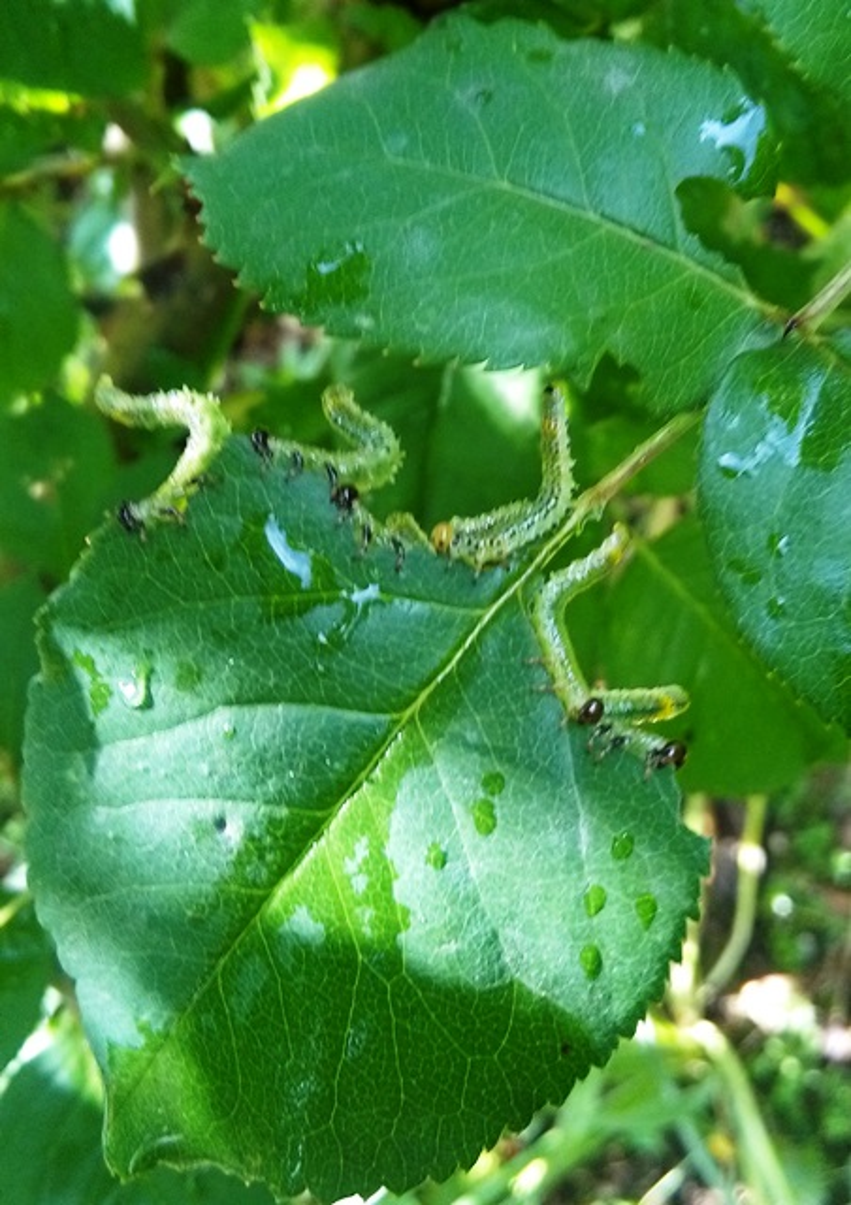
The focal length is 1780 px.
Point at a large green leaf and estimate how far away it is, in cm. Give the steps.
Position in the image: (330, 846)
Opposite edges: (149, 530), (494, 1140)
Apparent span = sqrt((494 - 149)**2 + (1140 - 530)**2) = 701 px
Real span ~ 4.6 cm
Depth = focal length * real span / apparent span = 1780 * 4.6 / 701 = 11.7 cm
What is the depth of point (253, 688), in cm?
11.8
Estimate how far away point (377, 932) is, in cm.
11.4
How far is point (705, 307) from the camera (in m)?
0.123
